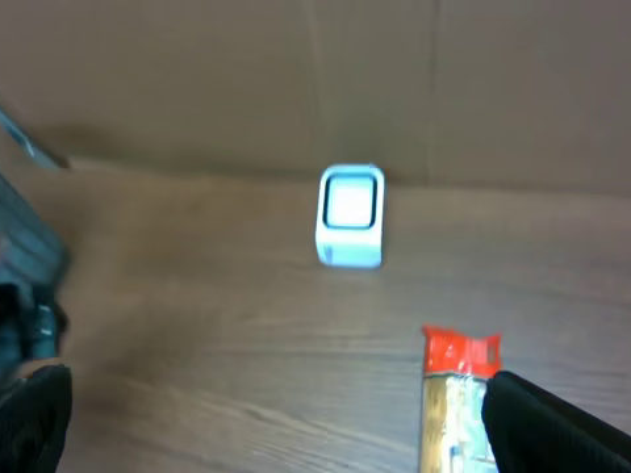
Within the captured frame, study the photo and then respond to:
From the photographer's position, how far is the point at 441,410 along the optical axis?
1.543ft

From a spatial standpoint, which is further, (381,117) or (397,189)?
(397,189)

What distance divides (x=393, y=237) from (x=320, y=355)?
8.00 inches

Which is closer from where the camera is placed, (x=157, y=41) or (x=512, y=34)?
(x=512, y=34)

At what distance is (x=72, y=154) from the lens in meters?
0.85

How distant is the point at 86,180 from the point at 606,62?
860 millimetres

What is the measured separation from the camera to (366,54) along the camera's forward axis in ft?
1.69

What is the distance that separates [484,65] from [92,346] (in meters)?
0.66

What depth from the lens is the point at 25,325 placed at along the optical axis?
13.17 inches

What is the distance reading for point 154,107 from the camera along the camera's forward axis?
2.219 feet

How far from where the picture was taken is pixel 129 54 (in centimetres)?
59.5

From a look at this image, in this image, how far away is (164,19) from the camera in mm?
532

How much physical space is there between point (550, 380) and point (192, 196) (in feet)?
1.96

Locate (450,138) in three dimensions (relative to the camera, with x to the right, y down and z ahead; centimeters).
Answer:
(18.2, -13.3, 59.5)

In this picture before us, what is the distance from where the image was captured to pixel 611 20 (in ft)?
1.41

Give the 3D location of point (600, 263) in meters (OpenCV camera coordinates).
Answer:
(0.356, 0.034, 0.561)

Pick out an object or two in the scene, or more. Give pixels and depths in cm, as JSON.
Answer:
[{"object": "scanner", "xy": [351, 214], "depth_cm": 58.3}]

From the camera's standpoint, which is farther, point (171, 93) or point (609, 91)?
point (171, 93)
